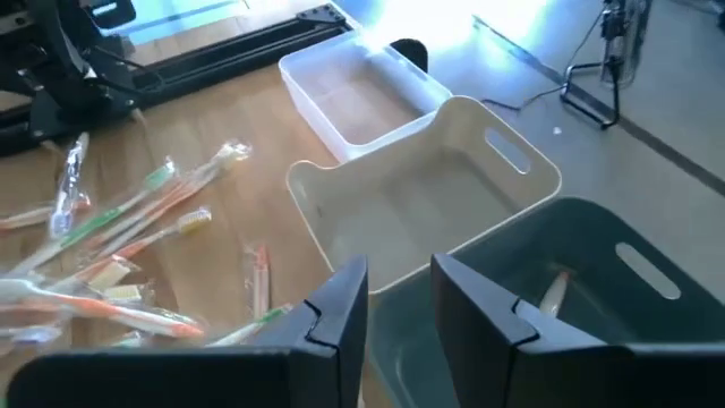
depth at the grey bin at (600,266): 288 mm
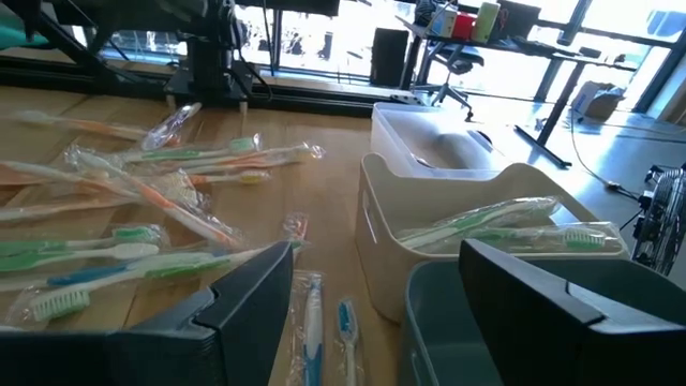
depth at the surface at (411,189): 355 mm
